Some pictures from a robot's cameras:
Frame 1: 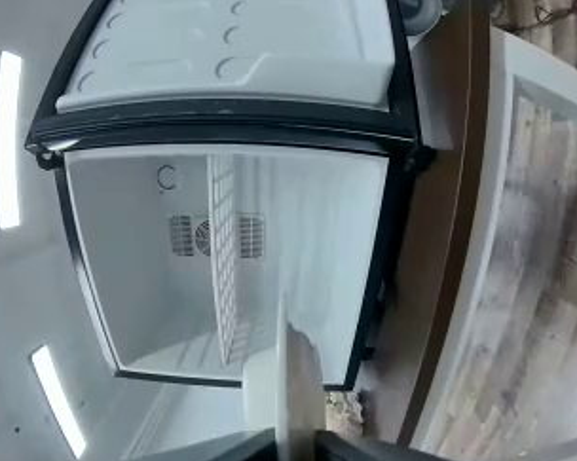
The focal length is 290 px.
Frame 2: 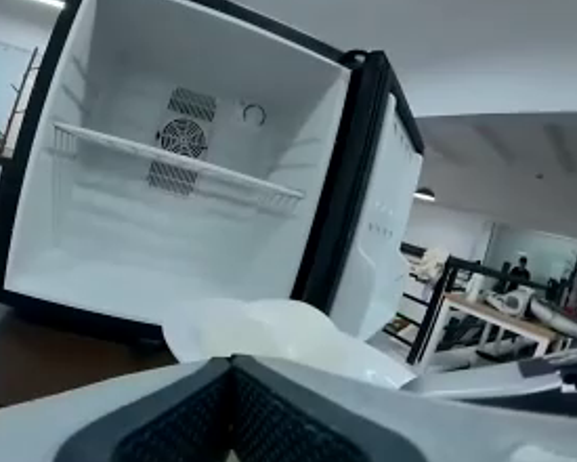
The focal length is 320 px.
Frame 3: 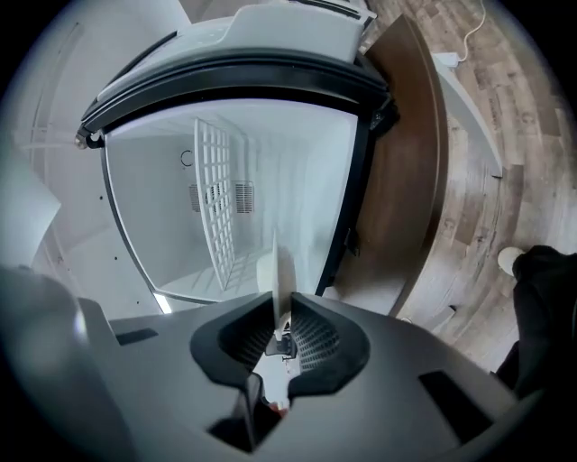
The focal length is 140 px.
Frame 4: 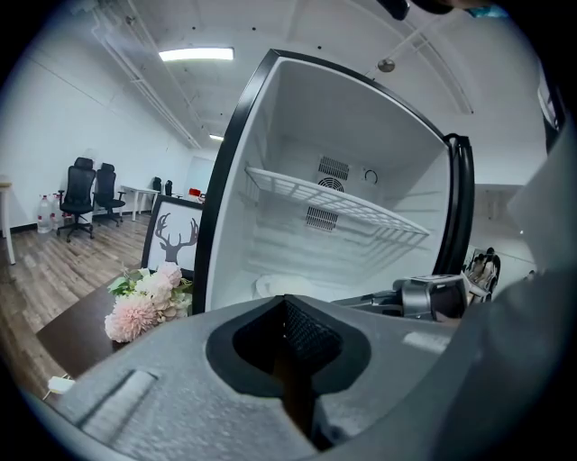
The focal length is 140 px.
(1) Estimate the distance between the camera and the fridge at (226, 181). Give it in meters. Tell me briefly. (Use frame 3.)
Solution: Maybe 0.305 m.
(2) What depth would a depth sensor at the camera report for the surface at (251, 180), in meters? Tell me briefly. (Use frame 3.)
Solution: Depth: 0.366 m.
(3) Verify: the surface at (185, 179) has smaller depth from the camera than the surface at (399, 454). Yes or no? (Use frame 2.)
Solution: No.
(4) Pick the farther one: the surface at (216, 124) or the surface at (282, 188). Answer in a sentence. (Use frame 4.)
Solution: I'd go with the surface at (216, 124).
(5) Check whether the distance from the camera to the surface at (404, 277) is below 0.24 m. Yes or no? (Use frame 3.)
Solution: Yes.
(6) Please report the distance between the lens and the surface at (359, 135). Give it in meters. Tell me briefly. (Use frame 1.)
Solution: 0.298 m.
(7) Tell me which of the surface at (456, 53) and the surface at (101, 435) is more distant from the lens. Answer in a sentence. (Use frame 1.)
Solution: The surface at (101, 435), it's more distant.
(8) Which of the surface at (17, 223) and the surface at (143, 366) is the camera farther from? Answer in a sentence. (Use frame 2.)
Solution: The surface at (143, 366) is farther.
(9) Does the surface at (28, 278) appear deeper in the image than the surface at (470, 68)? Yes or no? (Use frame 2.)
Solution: No.
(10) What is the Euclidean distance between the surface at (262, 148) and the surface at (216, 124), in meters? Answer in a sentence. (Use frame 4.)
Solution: It comes to 5.436 m.
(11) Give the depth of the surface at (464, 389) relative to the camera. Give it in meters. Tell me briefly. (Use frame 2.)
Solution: Maybe 0.132 m.
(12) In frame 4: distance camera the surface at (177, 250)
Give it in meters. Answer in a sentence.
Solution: The depth is 0.280 m.
